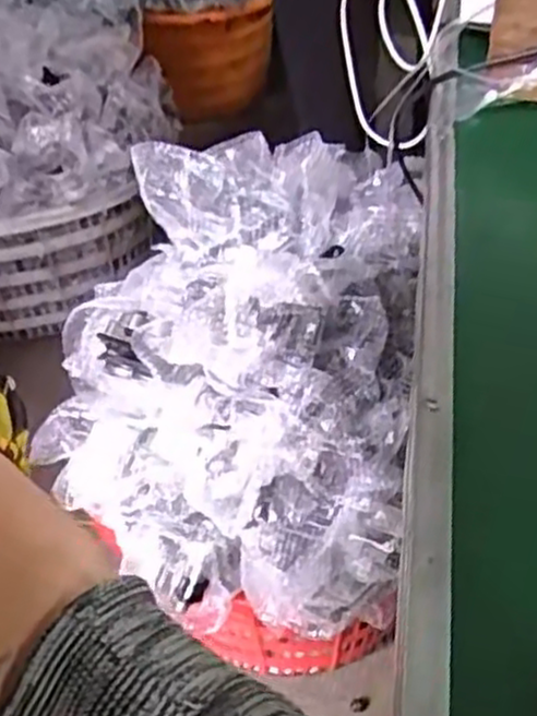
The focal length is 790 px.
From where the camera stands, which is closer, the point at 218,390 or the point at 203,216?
the point at 218,390

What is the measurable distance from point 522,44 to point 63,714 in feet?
1.787

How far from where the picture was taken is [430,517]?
342 millimetres

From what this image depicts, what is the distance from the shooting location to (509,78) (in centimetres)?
57.3

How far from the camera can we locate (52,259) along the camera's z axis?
1.434 metres

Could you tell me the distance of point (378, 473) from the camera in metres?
0.749

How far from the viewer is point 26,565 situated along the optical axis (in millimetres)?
223

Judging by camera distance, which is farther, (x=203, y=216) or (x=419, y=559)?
(x=203, y=216)

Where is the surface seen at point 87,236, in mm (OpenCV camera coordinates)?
(-309, -204, 1433)

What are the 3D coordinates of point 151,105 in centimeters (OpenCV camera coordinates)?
(-19.0, -41.1, 138.3)

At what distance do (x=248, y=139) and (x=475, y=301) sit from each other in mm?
444

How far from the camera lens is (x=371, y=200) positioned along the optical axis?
829 millimetres

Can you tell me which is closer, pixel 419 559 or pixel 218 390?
pixel 419 559

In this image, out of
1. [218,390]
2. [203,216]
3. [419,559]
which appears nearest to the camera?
[419,559]

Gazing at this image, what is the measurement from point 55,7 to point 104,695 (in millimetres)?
1745

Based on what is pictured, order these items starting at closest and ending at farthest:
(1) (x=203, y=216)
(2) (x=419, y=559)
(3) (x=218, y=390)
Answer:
1. (2) (x=419, y=559)
2. (3) (x=218, y=390)
3. (1) (x=203, y=216)

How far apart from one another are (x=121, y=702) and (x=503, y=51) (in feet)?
1.780

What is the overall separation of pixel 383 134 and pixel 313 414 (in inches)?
11.40

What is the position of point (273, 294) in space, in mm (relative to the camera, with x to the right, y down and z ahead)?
(6, -53, 707)

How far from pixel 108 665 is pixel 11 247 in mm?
1298

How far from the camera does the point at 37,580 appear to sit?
0.222 metres

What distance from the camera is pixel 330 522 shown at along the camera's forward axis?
2.413ft

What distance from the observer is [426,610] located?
32.2 cm
